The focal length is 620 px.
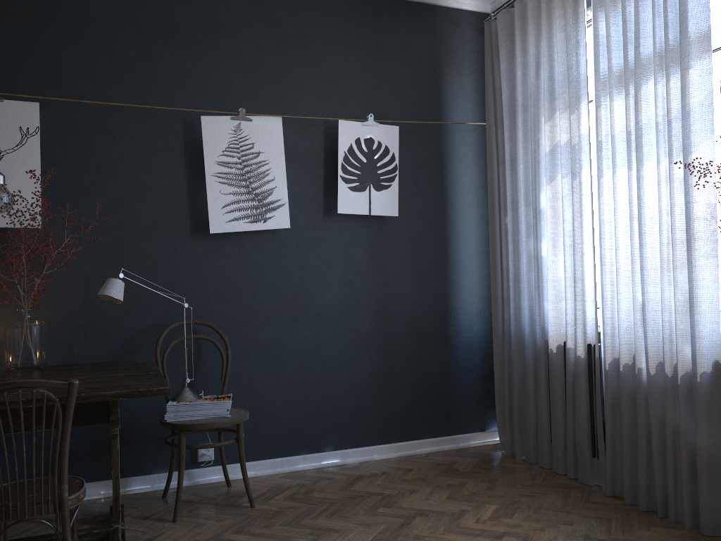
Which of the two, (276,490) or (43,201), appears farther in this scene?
(276,490)

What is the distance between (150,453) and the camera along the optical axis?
3436 millimetres

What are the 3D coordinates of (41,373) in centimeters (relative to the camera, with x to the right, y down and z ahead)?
(-143, 42, 280)

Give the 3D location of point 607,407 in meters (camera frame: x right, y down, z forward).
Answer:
(1.22, 0.63, 3.07)

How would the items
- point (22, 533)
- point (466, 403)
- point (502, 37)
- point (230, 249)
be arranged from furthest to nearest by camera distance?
point (466, 403), point (502, 37), point (230, 249), point (22, 533)

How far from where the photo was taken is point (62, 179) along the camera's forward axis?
10.8ft

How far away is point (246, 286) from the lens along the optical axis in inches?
144

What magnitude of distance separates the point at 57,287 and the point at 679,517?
320 cm

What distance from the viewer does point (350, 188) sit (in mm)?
3795

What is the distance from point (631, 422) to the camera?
9.74ft

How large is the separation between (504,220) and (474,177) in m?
0.44

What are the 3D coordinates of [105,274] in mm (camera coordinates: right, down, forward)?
(-1376, -33, 3375)

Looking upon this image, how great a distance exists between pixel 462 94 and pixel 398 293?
4.70ft

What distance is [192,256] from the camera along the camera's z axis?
3.55 meters

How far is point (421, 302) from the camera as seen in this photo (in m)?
4.07

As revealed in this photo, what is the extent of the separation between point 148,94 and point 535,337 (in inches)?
103

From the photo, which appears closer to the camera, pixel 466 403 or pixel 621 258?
pixel 621 258

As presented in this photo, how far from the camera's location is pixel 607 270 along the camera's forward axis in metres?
3.06

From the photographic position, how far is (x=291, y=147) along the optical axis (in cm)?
377

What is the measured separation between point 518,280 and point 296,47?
6.44 feet

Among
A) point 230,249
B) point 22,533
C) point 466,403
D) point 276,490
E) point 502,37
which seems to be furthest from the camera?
point 466,403

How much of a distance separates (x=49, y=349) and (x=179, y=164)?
3.97ft

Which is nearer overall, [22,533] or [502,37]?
[22,533]
